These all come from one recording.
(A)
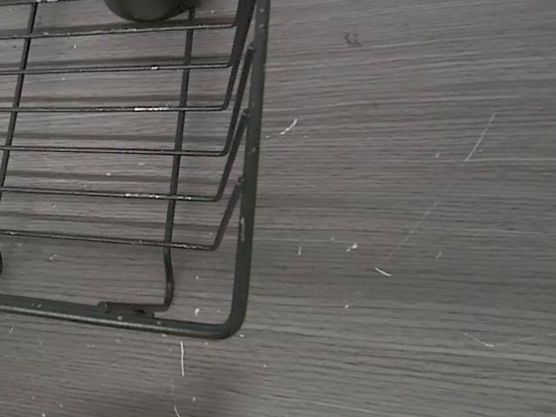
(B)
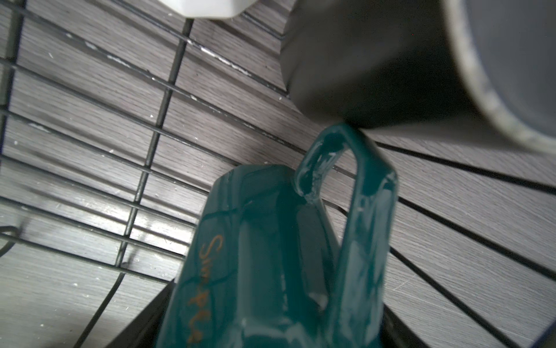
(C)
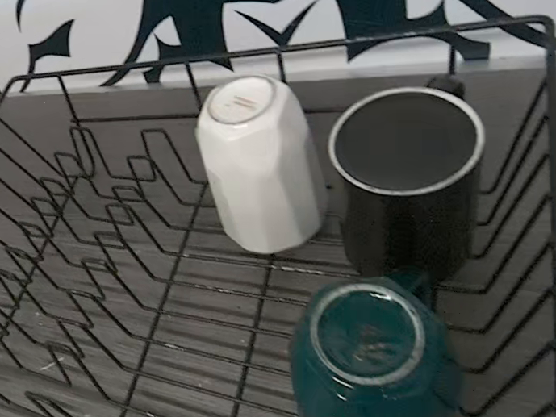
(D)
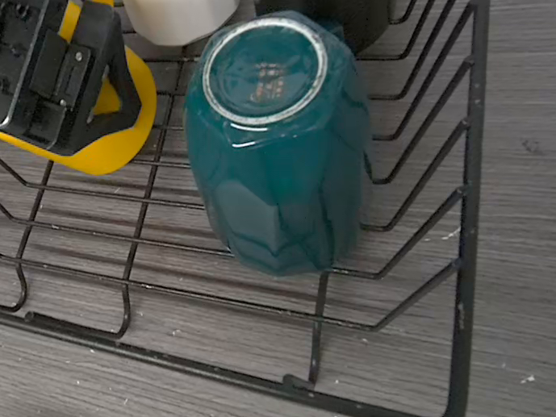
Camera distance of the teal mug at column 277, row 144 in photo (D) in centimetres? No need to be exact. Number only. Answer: 21
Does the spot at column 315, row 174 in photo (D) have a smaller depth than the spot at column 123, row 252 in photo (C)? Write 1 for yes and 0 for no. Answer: 1
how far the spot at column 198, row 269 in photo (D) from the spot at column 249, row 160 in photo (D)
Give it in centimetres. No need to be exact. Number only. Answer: 13
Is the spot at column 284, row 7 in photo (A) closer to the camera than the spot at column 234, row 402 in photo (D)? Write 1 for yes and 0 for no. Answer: 0
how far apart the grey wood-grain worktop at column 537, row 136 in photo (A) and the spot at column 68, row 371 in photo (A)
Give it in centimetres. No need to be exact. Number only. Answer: 27
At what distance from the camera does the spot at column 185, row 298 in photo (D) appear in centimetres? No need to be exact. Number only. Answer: 33
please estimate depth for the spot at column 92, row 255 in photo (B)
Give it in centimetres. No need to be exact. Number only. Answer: 16
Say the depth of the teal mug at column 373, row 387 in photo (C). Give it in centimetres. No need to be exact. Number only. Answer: 26
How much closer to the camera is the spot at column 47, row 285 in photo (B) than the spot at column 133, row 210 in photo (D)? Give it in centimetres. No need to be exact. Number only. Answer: 19
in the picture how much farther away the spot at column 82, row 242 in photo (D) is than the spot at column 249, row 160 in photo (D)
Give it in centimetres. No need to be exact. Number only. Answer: 13
